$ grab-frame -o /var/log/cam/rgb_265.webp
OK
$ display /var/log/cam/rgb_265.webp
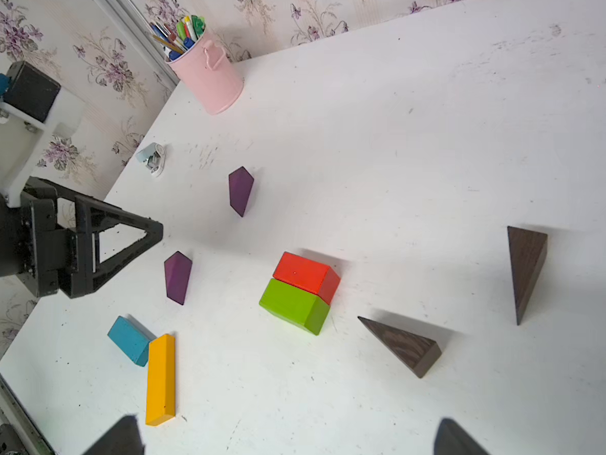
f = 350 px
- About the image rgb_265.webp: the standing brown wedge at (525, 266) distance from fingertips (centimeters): 24
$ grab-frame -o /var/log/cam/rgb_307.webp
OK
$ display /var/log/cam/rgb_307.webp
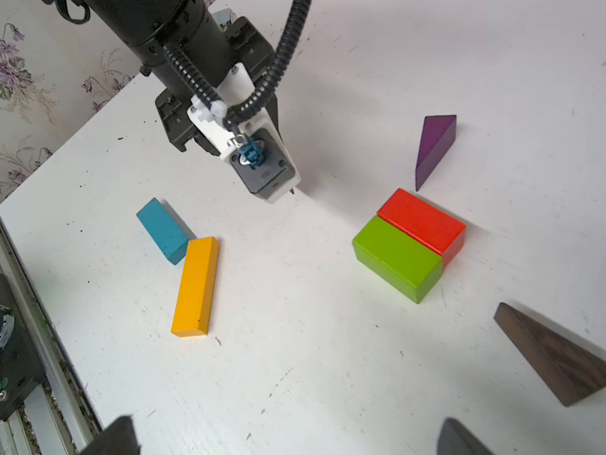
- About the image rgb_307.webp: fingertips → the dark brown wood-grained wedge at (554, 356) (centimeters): 19
